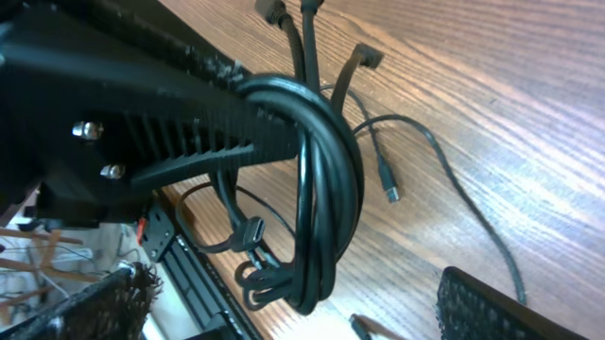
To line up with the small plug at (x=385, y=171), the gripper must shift right.
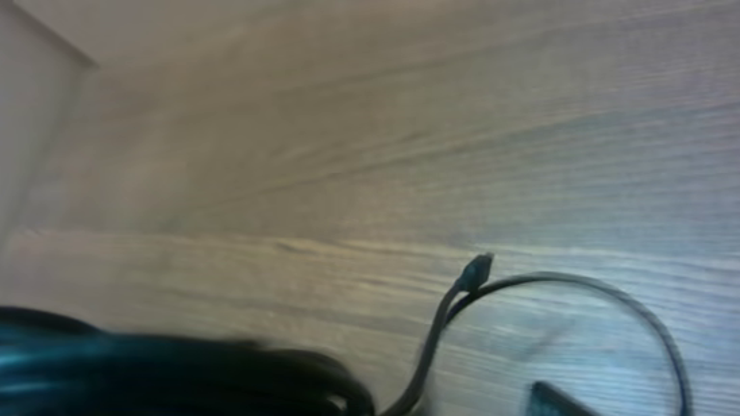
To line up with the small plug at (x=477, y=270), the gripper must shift right.
